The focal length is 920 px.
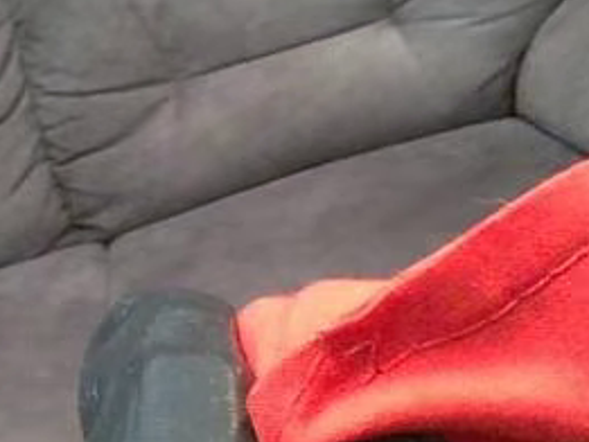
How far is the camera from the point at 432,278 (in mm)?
67

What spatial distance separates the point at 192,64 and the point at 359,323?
2.821ft

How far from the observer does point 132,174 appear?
3.005 feet

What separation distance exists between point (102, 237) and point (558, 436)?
895 mm

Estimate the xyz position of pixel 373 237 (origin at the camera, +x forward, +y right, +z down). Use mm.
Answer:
(770, 63, 15)

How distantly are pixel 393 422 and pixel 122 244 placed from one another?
0.860 m

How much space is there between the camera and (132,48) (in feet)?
2.937

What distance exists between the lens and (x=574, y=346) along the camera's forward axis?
6.5 centimetres

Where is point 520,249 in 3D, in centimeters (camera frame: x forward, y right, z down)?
(6.6, 1.6, 0.2)

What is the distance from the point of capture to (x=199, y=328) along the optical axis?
75 millimetres

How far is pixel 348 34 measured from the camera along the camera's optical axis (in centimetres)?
91.9

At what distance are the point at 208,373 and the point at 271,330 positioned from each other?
1.1 cm

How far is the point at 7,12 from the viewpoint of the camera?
35.02 inches

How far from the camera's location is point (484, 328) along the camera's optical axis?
6.6 centimetres

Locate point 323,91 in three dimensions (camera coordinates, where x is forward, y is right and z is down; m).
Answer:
(0.910, 0.026, -0.126)

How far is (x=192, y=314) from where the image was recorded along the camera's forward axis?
0.078 metres

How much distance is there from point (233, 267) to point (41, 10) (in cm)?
33.4
